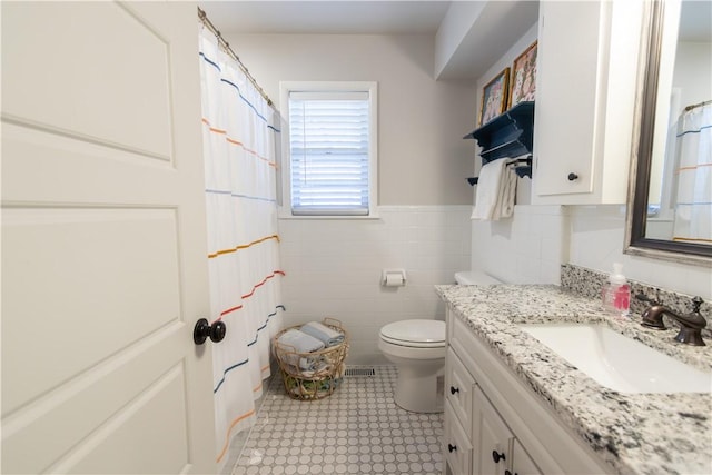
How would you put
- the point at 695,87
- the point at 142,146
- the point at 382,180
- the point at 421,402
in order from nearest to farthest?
1. the point at 142,146
2. the point at 695,87
3. the point at 421,402
4. the point at 382,180

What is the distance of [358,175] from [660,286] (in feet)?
5.80

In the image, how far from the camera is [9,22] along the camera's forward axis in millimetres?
384

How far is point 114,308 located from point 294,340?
148cm

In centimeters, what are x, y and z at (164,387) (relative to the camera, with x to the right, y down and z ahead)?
(-44, 34, 68)

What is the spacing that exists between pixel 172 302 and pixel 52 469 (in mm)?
332

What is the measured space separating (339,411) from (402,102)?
213 cm

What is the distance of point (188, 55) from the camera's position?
2.54 ft

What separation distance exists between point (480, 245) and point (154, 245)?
197 centimetres

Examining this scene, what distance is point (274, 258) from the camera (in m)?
2.12

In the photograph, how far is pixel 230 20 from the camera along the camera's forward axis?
1.99 metres

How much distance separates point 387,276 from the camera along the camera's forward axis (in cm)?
222

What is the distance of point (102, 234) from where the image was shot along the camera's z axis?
1.71ft

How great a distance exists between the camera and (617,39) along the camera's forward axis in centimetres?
85

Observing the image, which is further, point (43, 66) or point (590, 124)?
point (590, 124)

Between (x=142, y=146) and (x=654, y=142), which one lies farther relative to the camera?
(x=654, y=142)

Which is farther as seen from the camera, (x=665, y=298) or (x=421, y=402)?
(x=421, y=402)

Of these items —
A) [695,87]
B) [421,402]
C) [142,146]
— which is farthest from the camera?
[421,402]

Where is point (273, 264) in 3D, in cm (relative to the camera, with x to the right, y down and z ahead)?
(-58, 19, 209)

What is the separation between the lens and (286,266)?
7.43 ft

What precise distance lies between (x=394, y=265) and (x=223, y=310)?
1.29 metres

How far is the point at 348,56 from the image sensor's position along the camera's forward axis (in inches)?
84.7

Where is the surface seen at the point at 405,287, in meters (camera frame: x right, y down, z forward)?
(0.38, 0.38, 2.28)
